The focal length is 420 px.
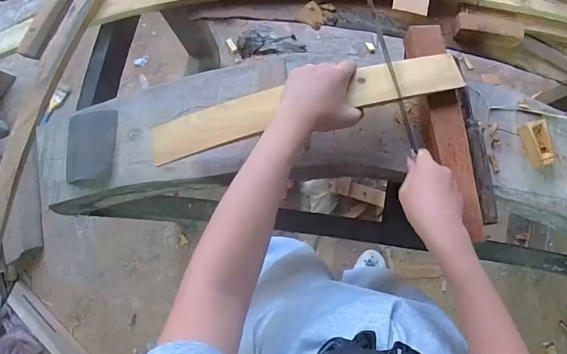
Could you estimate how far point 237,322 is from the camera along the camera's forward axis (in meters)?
0.308

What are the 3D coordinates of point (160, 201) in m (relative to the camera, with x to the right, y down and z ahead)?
(-0.178, 0.029, 0.589)

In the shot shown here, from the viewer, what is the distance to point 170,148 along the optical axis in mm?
468

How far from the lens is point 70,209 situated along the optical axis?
565 mm

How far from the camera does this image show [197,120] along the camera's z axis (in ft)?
1.569

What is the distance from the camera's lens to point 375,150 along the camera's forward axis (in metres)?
0.527

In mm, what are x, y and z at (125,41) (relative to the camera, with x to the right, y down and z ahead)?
(-303, -270, 728)

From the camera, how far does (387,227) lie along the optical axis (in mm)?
563

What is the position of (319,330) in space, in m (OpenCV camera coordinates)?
(0.032, 0.143, 0.371)

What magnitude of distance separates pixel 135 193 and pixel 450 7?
0.550 m

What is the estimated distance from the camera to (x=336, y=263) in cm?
126.3

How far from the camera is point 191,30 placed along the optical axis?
106.9cm

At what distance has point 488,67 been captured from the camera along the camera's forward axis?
123.5 centimetres
